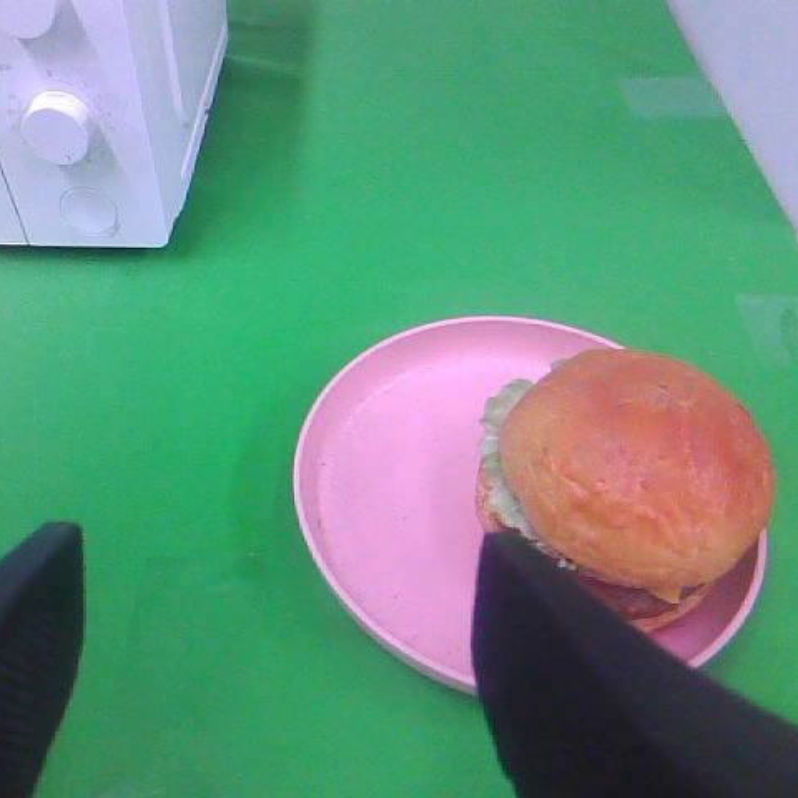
Distance the end effector must still advance to come level with the pink plate at (394, 491), in millimetres? Leave out the unit.
259
Estimate the straight-line distance from the gripper tips to the burger at (627, 474). Use millimetres. Leave out the unit.
224
Left or right of the gripper: the pink plate at (394, 491)?
right
